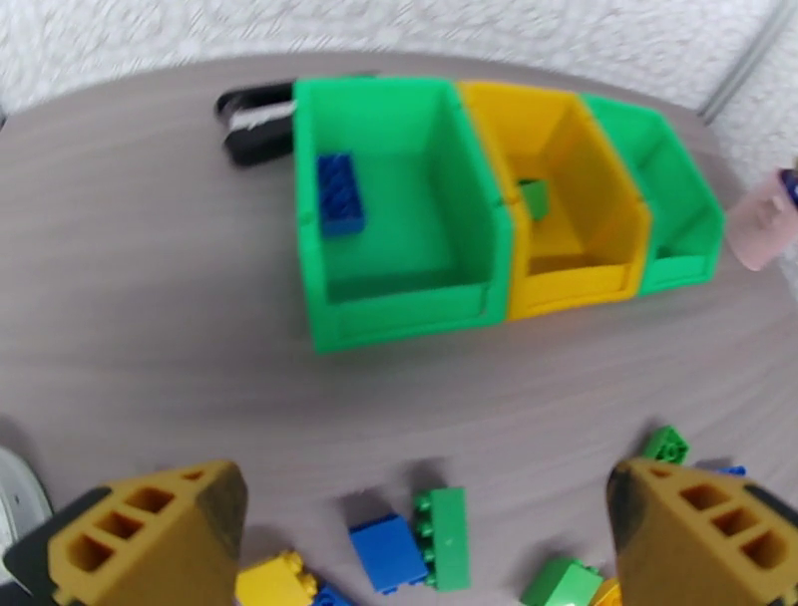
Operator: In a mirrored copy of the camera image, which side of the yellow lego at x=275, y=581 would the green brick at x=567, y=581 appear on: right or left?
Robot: Left
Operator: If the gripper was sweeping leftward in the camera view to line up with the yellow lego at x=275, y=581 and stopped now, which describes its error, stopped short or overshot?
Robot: Stopped short
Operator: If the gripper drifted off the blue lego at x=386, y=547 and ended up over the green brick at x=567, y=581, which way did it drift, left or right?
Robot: Right
